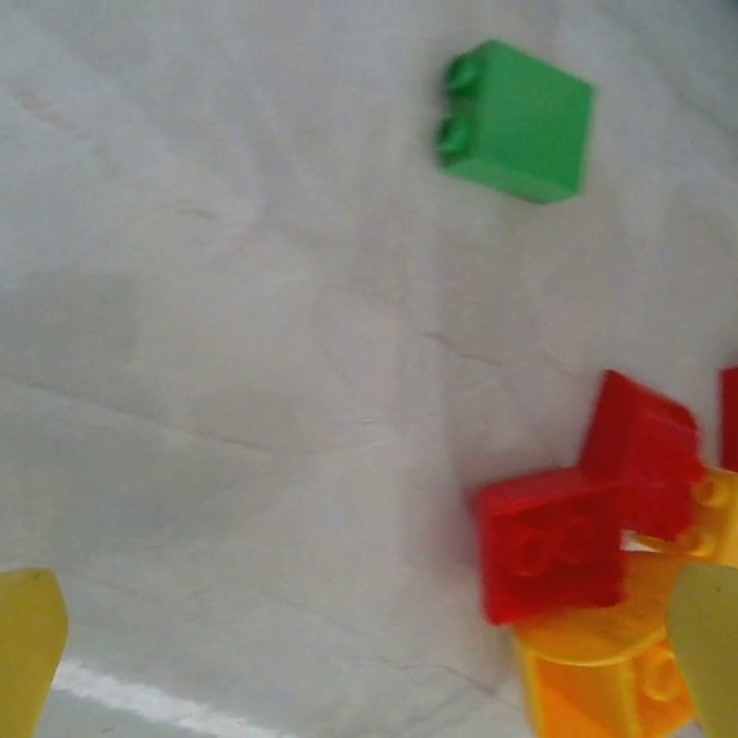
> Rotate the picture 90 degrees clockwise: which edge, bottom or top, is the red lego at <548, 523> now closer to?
Bottom.
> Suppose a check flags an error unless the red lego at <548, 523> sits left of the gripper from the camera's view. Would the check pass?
No.
